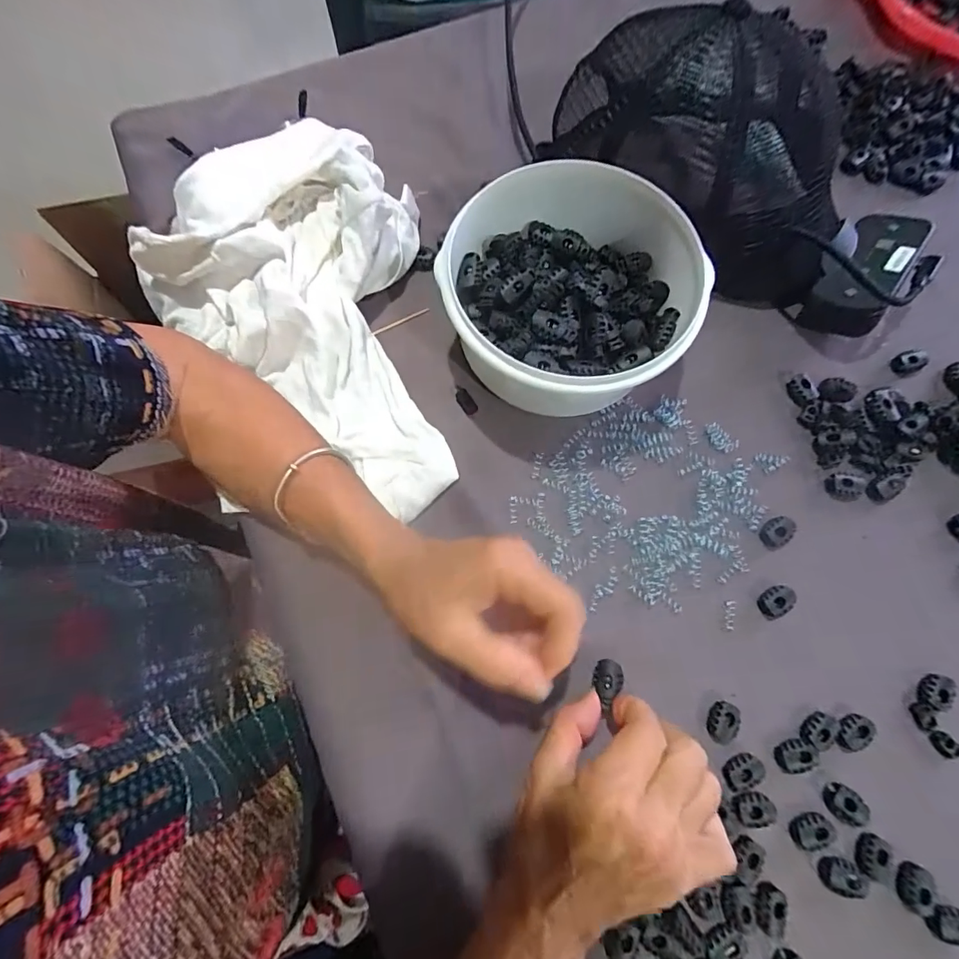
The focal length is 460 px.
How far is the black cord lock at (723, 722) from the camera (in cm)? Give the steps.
Edge pixels: (723, 700), (723, 745)
Physical size ≈ 2.7 cm
Size in pixels = 745 − 700 = 45 px
Depth = focal length × physical size ÷ size in pixels = 460 × 2.7 ÷ 45 = 27.6 cm
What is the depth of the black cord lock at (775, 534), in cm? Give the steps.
Edge pixels: (758, 532), (795, 532)
Physical size ≈ 2.5 cm
Size in pixels = 795 − 758 = 37 px
Depth = focal length × physical size ÷ size in pixels = 460 × 2.5 ÷ 37 = 31.1 cm
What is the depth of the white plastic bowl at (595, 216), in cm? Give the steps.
Edge pixels: (434, 277), (714, 277)
Physical size ≈ 19.3 cm
Size in pixels = 714 − 434 = 280 px
Depth = focal length × physical size ÷ size in pixels = 460 × 19.3 ÷ 280 = 31.7 cm
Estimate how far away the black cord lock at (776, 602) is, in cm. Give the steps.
Edge pixels: (761, 613), (793, 589)
Physical size ≈ 2.6 cm
Size in pixels = √((793 − 761)² + (613 − 589)²) = 40 px
Depth = focal length × physical size ÷ size in pixels = 460 × 2.6 ÷ 40 = 29.9 cm
